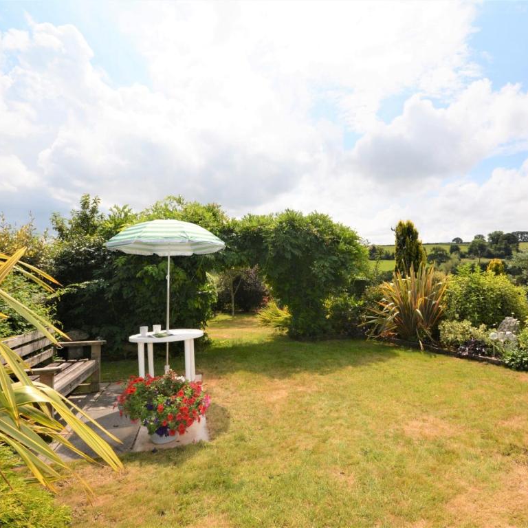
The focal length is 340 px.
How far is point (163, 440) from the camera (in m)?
3.400
